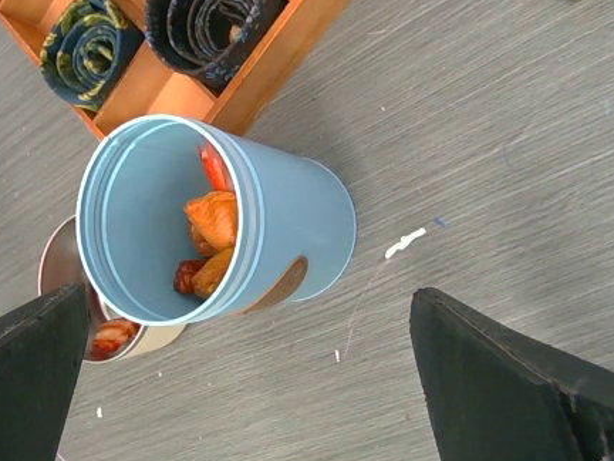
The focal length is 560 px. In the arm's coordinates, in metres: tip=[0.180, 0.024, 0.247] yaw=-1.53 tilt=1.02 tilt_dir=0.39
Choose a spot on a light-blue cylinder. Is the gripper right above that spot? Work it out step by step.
Light-blue cylinder: at (144, 171)
Going straight down, the gripper lands at: (433, 276)
Gap right in the image ~ -0.136 m
Gap up in the image ~ 0.061 m
Image right, in the arm's axes = (cos(yaw), sin(yaw)) = (cos(-1.53), sin(-1.53)) = (0.041, -0.999)
Image up, in the arm's axes = (-sin(yaw), cos(yaw)) = (0.999, 0.041)
Move = gap right * image right + gap up * image up = -0.136 * (0.041, -0.999) + 0.061 * (0.999, 0.041) = (0.055, 0.138) m
Goal = tip + move = (0.180, 0.024) + (0.055, 0.138) = (0.235, 0.162) m
Length of the move = sqrt(0.055**2 + 0.138**2) = 0.149 m
Lined up (within 0.02 m)? 0.149 >= 0.02, so no
